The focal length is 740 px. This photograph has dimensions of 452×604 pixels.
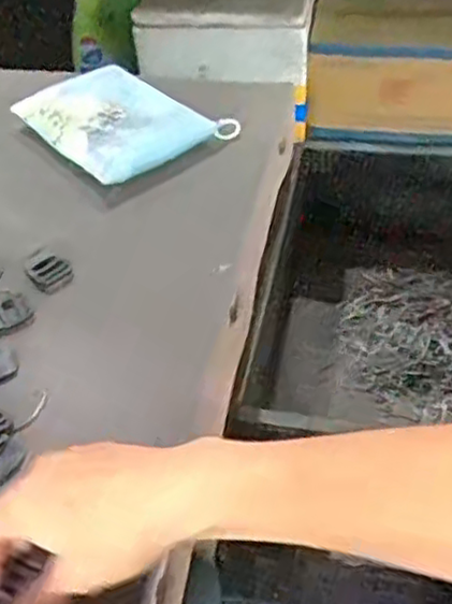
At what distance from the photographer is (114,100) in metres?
0.678

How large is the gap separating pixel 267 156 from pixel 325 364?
0.655 ft

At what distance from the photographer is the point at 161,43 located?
1606 millimetres

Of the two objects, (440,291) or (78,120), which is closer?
(78,120)

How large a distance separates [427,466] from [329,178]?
48.9 centimetres

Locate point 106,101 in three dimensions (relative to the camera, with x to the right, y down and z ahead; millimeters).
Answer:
(-111, -187, 674)

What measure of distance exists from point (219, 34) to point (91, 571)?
1.450m

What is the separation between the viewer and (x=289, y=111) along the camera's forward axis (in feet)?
2.246

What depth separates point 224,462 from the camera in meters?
0.339

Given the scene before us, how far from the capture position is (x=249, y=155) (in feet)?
2.214

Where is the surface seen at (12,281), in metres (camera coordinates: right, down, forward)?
(-0.157, -0.015, 0.535)

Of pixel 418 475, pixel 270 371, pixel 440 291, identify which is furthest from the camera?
pixel 440 291

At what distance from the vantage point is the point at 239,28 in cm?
160.4

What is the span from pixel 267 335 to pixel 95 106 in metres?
0.266

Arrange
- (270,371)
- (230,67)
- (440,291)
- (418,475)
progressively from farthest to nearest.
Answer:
1. (230,67)
2. (440,291)
3. (270,371)
4. (418,475)

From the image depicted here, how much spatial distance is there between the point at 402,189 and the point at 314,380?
0.761 ft

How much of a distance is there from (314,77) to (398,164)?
1.053 meters

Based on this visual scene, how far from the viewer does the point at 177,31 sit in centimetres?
157.5

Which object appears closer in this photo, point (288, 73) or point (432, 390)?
point (432, 390)

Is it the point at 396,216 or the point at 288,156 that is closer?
the point at 288,156

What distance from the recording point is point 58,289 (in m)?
0.534

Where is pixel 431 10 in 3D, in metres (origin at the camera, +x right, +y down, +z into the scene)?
(0.531, -0.755, 1.892)

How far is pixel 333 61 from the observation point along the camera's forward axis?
1678 mm
